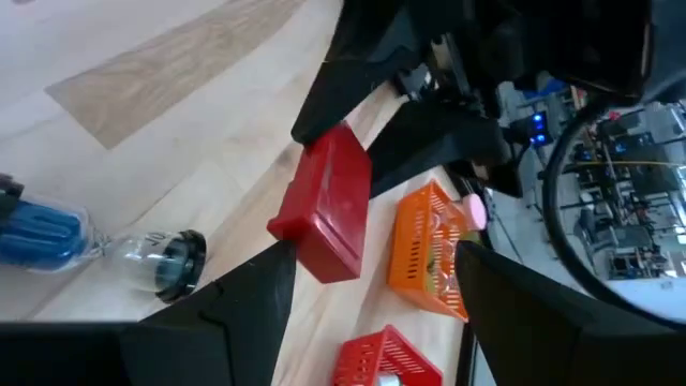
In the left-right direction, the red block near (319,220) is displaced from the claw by 0.7 inches left.
